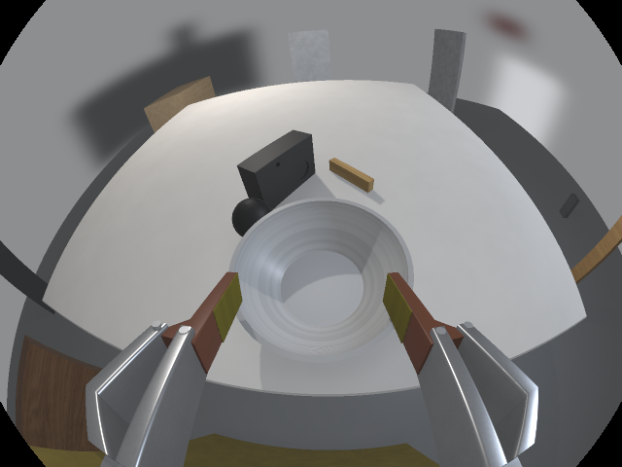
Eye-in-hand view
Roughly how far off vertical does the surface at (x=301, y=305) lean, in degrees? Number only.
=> 90
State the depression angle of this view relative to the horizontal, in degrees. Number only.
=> 51
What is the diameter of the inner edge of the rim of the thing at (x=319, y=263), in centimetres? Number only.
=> 13
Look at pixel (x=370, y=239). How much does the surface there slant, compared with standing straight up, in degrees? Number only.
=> 38
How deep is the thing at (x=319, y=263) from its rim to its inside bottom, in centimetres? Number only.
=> 4
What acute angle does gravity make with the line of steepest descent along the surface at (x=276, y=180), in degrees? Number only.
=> 0
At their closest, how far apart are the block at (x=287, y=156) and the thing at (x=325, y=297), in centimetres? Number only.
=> 4
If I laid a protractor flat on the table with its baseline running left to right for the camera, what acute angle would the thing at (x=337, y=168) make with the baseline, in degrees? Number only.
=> 50
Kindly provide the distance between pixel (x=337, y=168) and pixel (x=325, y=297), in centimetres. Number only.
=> 17
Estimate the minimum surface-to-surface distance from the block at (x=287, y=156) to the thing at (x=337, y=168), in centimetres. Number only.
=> 2
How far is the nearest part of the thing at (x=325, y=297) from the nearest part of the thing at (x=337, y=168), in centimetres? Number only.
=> 7
